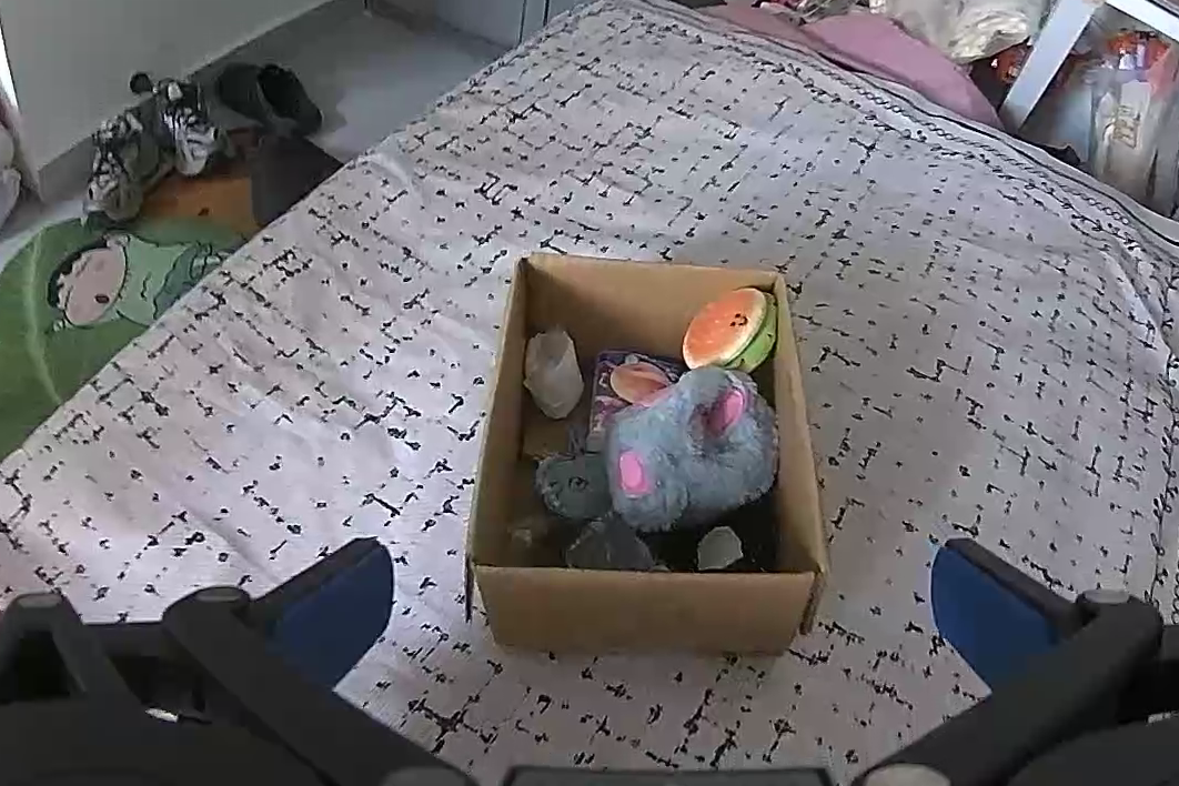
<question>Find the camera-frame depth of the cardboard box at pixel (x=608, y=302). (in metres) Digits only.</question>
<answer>0.47</answer>
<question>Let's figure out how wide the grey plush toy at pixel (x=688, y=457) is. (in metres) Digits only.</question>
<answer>0.07</answer>
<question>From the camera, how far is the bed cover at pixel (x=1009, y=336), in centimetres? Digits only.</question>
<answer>59</answer>
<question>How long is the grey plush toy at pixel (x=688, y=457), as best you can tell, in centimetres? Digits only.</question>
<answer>10</answer>
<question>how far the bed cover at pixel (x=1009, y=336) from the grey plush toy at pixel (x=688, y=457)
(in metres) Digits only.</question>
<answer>0.32</answer>
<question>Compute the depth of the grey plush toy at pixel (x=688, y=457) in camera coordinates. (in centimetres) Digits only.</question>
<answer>39</answer>
